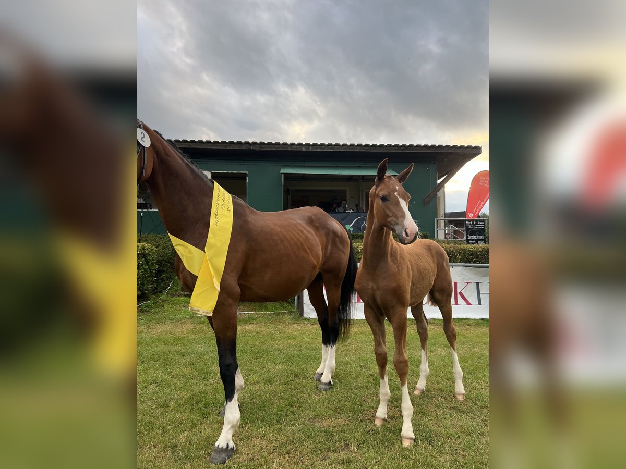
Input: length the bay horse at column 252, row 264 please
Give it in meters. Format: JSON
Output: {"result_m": 2.20}
